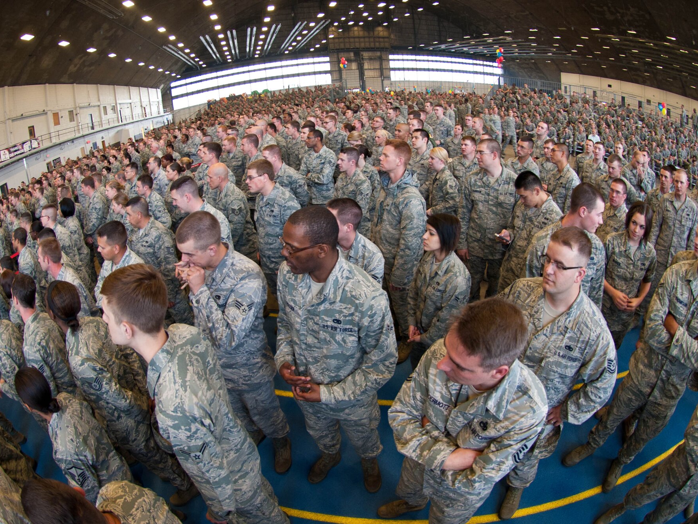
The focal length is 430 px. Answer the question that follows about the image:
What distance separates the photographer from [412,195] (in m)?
4.02

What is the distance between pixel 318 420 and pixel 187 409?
1.14 m

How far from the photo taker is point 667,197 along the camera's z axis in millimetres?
5311

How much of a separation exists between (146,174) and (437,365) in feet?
18.6

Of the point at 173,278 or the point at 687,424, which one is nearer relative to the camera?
the point at 687,424

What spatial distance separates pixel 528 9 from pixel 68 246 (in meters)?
28.6

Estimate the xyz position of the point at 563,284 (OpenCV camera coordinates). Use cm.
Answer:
(119, 12, 246)

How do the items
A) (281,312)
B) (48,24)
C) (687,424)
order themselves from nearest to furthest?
1. (281,312)
2. (687,424)
3. (48,24)

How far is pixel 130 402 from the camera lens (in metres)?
3.00

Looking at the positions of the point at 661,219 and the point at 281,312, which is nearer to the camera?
the point at 281,312

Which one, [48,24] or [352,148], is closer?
[352,148]

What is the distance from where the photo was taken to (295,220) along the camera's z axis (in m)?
2.27

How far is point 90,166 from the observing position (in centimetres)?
1070

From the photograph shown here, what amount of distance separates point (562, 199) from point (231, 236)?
4305 mm

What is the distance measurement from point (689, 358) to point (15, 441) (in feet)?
18.1

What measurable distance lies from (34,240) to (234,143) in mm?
3590

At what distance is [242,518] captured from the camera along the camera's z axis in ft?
8.85

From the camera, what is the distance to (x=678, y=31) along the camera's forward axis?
19.0m

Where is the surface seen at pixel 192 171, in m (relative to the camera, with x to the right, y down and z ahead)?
(-3.07, -1.77, 8.40)

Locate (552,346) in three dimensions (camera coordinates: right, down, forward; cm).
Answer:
(117, 49, 256)

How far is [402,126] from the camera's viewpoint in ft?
25.4

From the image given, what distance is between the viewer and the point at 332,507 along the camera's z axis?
10.4 feet

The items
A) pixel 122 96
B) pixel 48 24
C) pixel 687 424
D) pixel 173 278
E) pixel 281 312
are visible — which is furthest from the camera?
pixel 122 96
